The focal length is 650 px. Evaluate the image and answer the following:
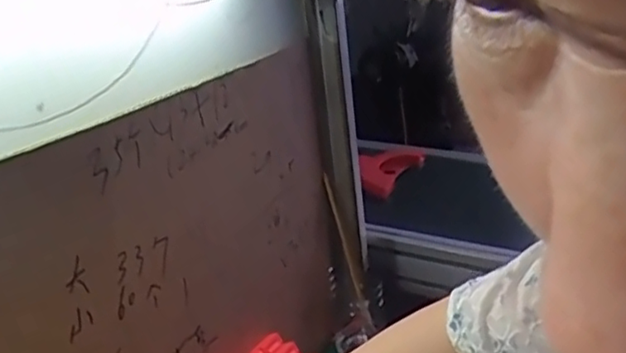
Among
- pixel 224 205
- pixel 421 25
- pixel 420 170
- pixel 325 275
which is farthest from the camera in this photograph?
pixel 421 25

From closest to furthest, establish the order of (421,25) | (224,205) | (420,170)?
1. (224,205)
2. (420,170)
3. (421,25)

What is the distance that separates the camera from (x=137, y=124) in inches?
17.11

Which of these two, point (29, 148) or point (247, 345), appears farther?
point (247, 345)

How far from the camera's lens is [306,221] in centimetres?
71.5

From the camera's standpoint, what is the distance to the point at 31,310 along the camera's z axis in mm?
390

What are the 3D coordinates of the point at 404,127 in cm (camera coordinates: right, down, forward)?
(23.2, -12.5, 163.8)

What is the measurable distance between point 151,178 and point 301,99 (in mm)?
249

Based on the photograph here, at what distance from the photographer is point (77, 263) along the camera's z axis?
41.4cm

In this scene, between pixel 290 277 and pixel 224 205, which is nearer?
pixel 224 205

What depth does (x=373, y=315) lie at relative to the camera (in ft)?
2.50

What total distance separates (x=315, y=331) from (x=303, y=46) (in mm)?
322

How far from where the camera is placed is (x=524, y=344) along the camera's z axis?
1.138 ft

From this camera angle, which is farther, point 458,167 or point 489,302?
point 458,167

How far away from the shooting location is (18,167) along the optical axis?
366 mm

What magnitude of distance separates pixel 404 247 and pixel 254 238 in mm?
350

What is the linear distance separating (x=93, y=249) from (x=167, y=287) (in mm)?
91

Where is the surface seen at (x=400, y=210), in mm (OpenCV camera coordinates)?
(146, 58, 1085)

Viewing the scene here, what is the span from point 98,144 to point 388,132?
1.25m

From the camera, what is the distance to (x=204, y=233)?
1.802 ft

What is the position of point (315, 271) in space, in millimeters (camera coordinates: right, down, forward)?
(2, 107, 733)

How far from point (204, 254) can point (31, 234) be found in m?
0.19

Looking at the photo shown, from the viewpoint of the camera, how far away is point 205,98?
0.51 metres
